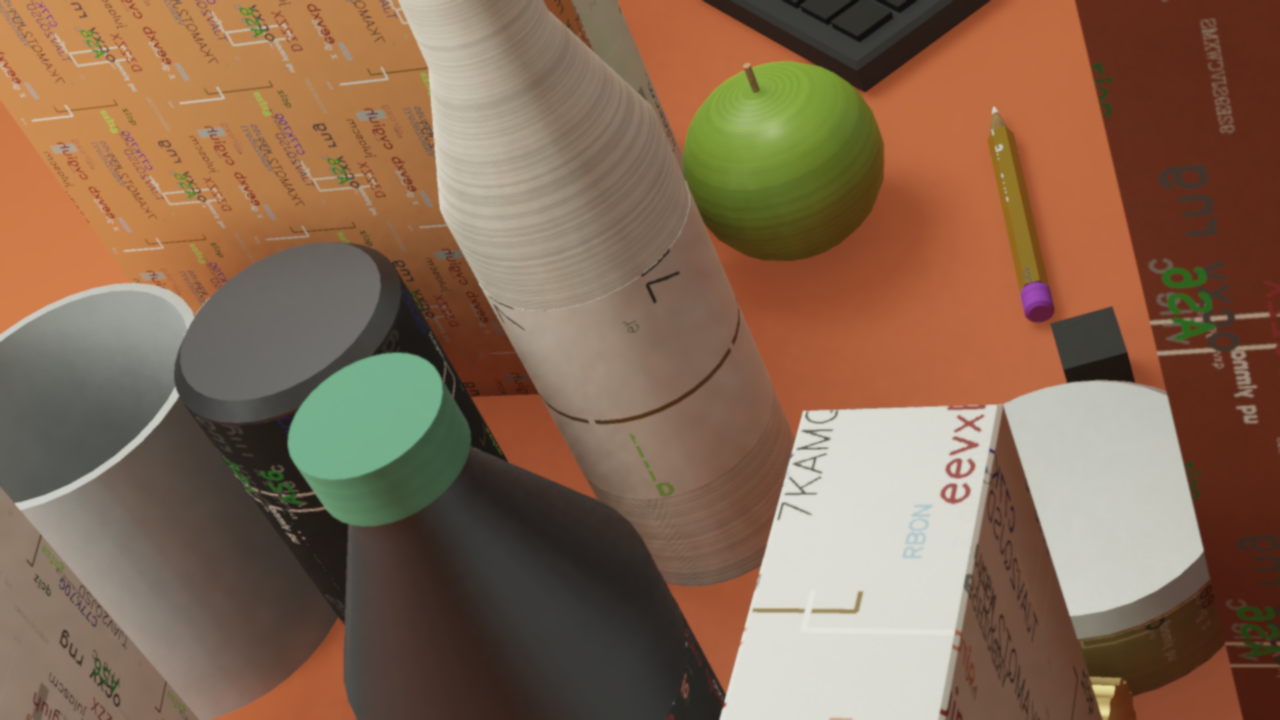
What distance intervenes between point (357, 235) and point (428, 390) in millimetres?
273

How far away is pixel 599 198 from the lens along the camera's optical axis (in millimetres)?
476

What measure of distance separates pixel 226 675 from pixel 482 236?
18.3cm

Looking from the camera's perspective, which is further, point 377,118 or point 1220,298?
point 377,118

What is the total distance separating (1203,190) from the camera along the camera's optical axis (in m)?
0.268

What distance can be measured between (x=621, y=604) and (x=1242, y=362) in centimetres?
13.3

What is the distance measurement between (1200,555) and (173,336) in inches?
12.12

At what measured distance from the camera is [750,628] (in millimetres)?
320

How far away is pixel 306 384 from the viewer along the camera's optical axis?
0.498 metres

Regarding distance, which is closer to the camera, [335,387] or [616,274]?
[335,387]

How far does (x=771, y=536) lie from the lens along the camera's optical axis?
33.3 cm

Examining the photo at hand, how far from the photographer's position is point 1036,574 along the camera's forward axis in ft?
1.158

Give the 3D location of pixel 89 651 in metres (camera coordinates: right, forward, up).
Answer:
(-0.132, 0.471, -0.070)

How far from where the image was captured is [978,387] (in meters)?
0.587

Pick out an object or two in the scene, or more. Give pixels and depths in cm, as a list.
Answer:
- block [1092,347]: 55.3 cm

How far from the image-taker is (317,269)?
0.529 metres

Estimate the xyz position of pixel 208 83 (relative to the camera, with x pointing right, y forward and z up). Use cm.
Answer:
(-12.7, 58.0, 8.1)

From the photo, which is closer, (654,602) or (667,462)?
(654,602)
